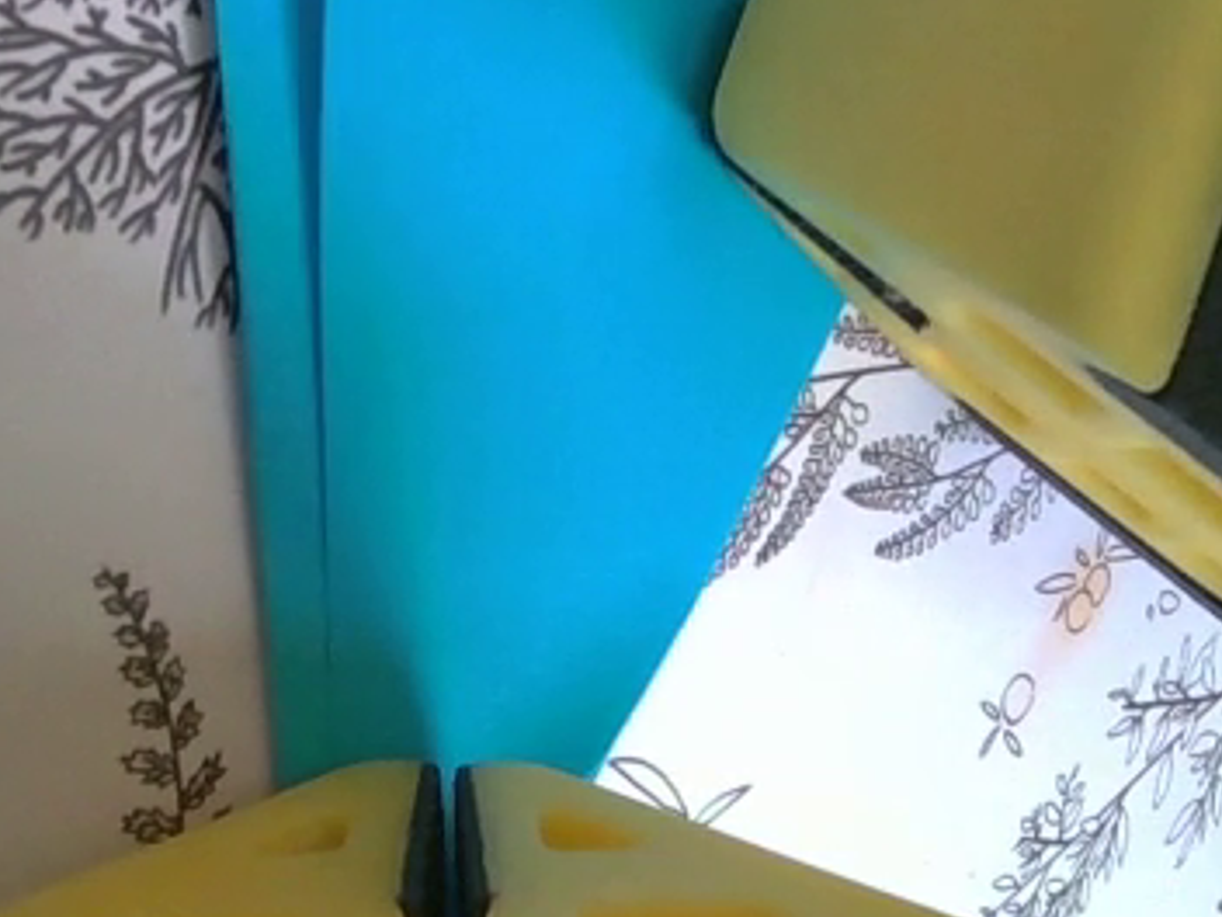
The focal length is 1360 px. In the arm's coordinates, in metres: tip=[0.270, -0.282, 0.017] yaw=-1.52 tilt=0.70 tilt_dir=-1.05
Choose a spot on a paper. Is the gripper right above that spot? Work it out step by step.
Paper: pixel (584, 185)
Spot straight below the gripper: (422, 803)
Offset right in the picture ≈ 0.013 m
Offset up in the picture ≈ 0.043 m
Picture right, in the arm's axes = (cos(yaw), sin(yaw)) = (cos(-1.52), sin(-1.52)) = (0.051, -0.999)
Picture up, in the arm's axes = (-sin(yaw), cos(yaw)) = (0.999, 0.051)
Move = offset right × picture right + offset up × picture up = 0.013 × (0.051, -0.999) + 0.043 × (0.999, 0.051) = (0.044, -0.011) m
Goal = tip + move = (0.270, -0.282) + (0.044, -0.011) = (0.314, -0.293) m
Distance to move = √(0.044² + (-0.011)²) = 0.045 m
Lined up (within 0.02 m)? 0.045 ≥ 0.02, so no
